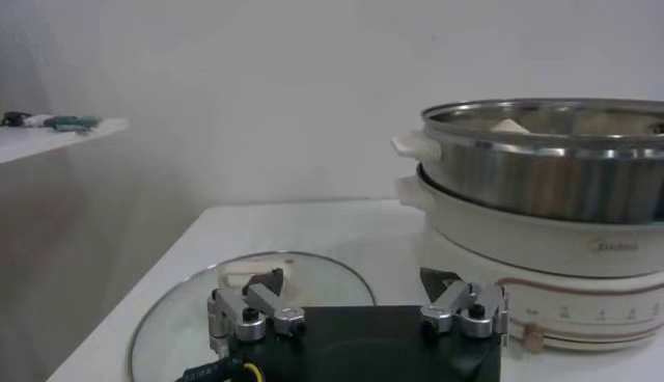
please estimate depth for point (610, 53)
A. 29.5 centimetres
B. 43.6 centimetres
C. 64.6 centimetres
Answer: C
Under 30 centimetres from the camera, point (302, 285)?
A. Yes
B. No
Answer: B
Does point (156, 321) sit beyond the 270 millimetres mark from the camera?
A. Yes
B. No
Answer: A
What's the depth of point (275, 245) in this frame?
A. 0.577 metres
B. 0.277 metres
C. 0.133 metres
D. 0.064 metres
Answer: A
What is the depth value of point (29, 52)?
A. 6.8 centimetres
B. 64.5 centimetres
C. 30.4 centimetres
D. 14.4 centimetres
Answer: B
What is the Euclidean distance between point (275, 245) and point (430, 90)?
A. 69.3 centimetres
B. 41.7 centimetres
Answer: B
